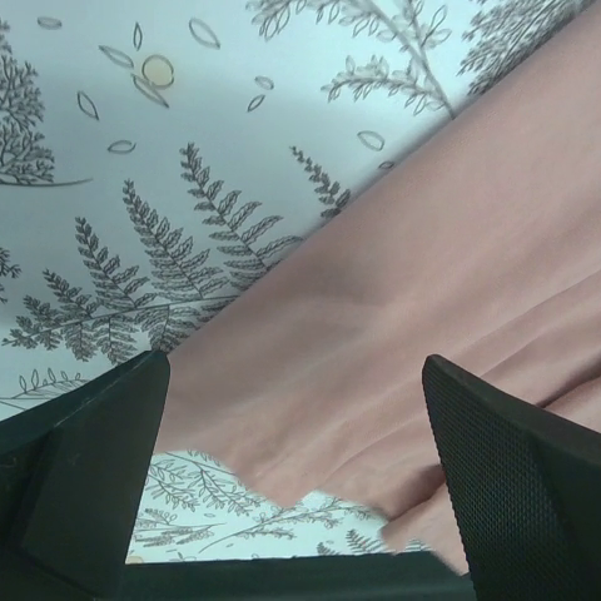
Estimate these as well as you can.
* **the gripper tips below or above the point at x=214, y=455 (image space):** above
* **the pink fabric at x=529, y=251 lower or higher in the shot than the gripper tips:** higher
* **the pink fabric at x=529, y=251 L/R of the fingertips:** right
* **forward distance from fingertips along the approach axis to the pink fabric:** 37 millimetres
